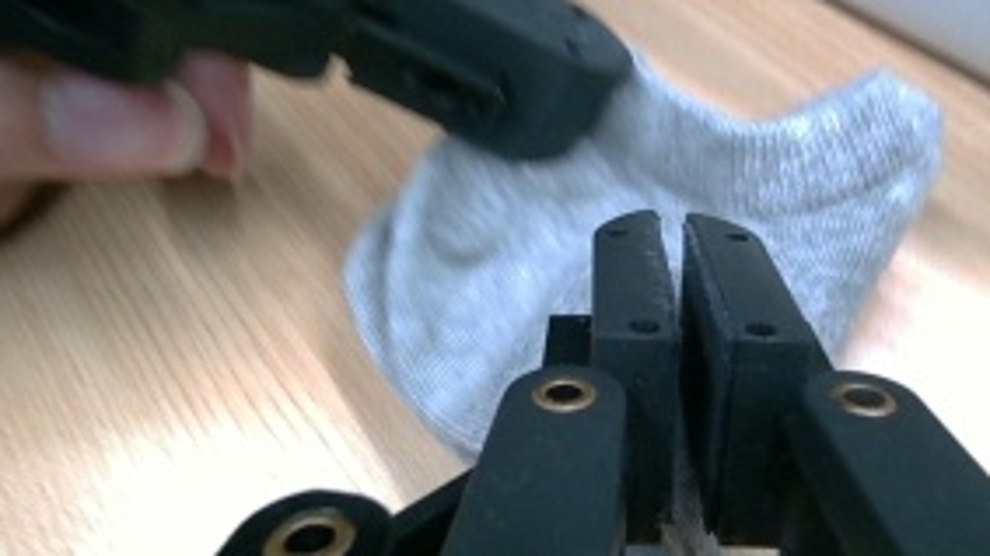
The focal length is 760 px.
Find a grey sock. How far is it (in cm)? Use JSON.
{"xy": [467, 264], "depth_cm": 11.8}
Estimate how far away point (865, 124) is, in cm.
11.1
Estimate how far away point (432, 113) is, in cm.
11.5
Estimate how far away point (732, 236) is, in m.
0.09
